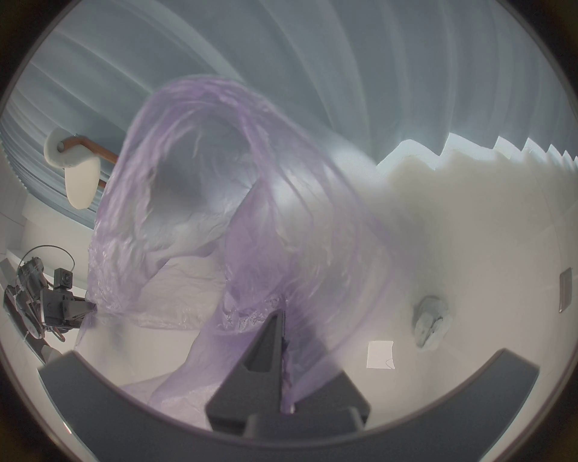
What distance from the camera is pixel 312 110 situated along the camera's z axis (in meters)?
0.333

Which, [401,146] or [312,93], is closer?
[312,93]

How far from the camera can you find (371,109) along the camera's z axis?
0.828 ft

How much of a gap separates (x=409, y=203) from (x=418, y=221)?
0.056 meters

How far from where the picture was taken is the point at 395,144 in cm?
36.2

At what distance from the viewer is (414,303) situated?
27.3 cm

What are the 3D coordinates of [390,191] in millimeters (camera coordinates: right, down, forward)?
(296, -118, 390)

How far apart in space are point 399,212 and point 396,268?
0.491 ft

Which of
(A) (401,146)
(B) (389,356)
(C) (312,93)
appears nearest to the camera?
(B) (389,356)

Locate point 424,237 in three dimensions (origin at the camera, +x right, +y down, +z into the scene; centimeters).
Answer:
(33.5, 1.4, 30.6)

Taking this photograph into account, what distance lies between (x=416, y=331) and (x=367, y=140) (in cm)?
47.2

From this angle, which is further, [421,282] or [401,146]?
[401,146]

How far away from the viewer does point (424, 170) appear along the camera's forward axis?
346 millimetres

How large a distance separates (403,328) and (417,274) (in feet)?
0.419

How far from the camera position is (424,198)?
33.0 cm

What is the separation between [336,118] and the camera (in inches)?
14.12

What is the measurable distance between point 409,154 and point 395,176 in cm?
10.4

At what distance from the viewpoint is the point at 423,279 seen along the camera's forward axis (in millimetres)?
279

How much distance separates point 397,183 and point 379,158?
0.091 m

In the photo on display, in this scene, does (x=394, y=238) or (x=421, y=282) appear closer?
(x=421, y=282)

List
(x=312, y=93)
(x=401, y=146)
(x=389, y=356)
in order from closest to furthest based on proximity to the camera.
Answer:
1. (x=389, y=356)
2. (x=312, y=93)
3. (x=401, y=146)

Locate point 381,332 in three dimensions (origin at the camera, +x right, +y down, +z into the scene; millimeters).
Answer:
(218, 234, 286)

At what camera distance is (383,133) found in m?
0.311
